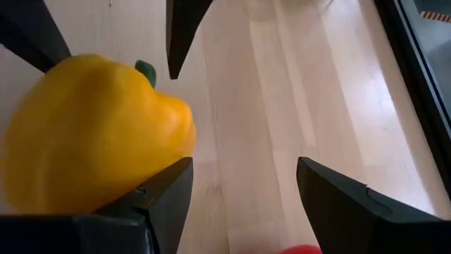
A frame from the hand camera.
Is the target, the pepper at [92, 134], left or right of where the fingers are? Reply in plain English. Relative to my fingers, the pepper at [92, 134] is on my left.
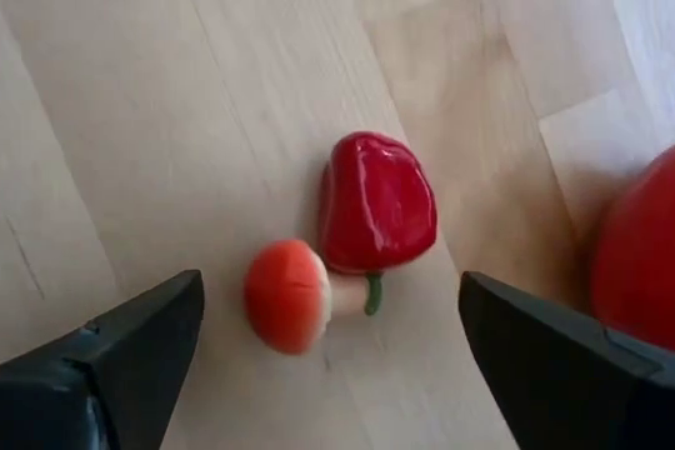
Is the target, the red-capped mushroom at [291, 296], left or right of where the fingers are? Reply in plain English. Relative to my fingers, the red-capped mushroom at [291, 296] is on my left.
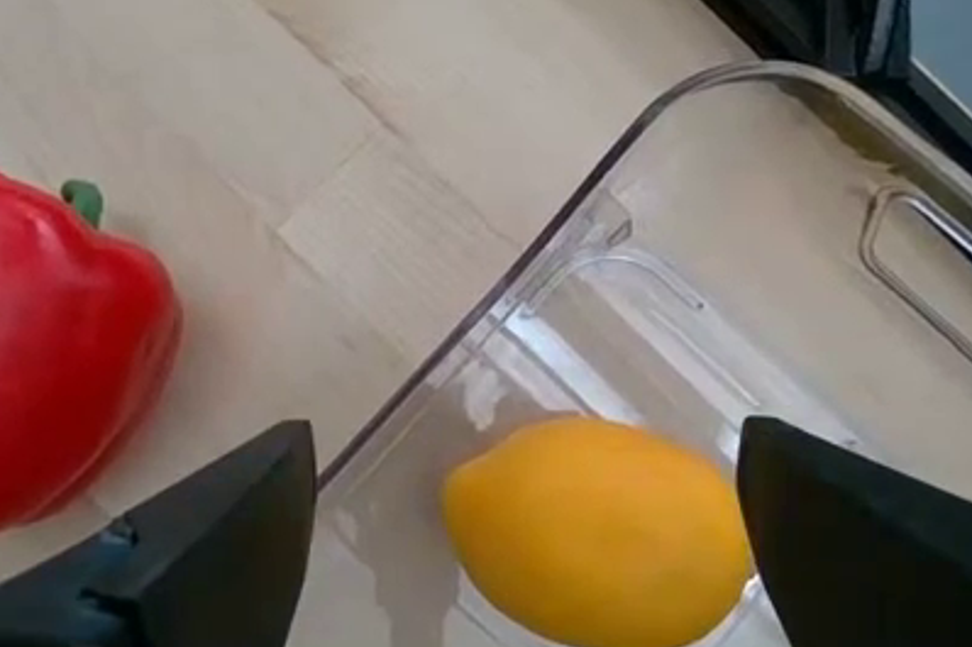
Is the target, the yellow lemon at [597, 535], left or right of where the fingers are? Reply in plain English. Relative to my fingers, the yellow lemon at [597, 535] is on my right.
